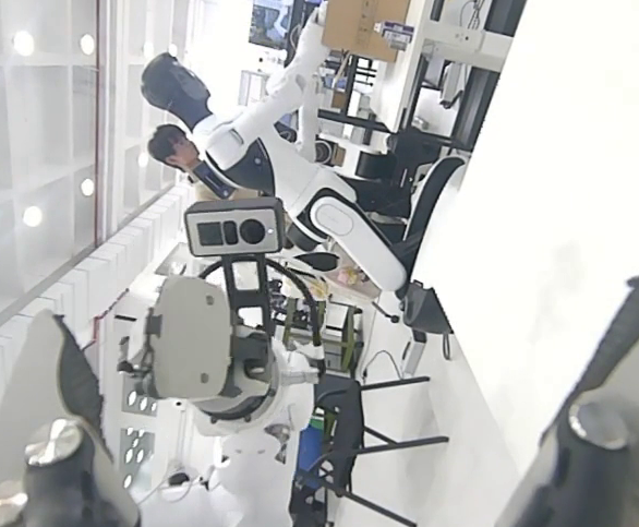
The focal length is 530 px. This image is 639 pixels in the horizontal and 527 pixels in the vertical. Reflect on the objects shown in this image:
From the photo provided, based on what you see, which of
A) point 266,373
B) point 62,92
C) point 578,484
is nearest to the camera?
point 578,484

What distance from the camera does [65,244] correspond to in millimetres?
5439

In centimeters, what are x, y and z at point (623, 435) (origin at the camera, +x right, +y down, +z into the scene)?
(4.6, 2.6, 7.1)

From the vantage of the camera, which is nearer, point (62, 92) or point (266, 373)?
point (266, 373)

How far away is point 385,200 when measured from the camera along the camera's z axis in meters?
2.653

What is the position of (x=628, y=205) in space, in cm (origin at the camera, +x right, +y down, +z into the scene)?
(19.3, -3.5, 29.9)

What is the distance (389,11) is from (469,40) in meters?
0.291

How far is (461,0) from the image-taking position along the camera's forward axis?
8.541 ft

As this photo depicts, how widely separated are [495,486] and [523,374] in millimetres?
1645

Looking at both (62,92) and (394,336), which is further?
(62,92)

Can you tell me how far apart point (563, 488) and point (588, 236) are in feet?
1.019

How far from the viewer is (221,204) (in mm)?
346

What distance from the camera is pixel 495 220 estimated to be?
1.629 feet

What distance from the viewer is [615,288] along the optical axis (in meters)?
0.293

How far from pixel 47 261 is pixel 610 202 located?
18.959 feet

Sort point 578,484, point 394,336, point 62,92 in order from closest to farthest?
point 578,484
point 394,336
point 62,92

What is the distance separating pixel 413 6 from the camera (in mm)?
1560

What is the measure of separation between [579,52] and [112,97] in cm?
613.7

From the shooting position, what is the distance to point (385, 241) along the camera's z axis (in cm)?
201.9

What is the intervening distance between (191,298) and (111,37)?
620.0 cm

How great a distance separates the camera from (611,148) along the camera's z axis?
329 mm

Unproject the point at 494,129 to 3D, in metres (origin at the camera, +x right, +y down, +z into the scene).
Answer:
(0.199, -0.147, 0.546)
